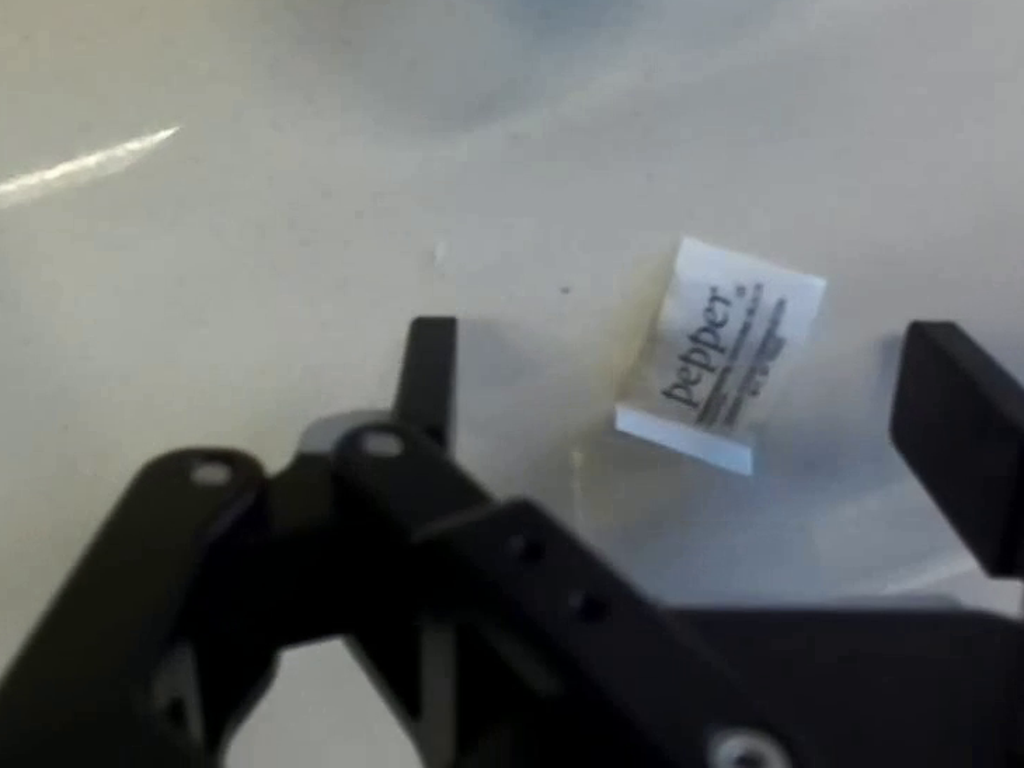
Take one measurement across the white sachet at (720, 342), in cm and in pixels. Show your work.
Physical size ≈ 3.7 cm
Edge pixels: (677, 451), (755, 258)
Apparent size = √((755 - 677)² + (451 - 258)²) = 208 px
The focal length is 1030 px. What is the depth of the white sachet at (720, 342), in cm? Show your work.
Distance = focal length × physical size / apparent size = 1030 × 3.7 / 208 = 18.3 cm
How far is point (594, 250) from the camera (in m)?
0.166
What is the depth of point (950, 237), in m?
0.165
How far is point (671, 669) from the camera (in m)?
0.077
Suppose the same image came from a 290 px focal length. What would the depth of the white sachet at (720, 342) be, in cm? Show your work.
Distance = focal length × physical size / apparent size = 290 × 3.7 / 208 = 5.2 cm
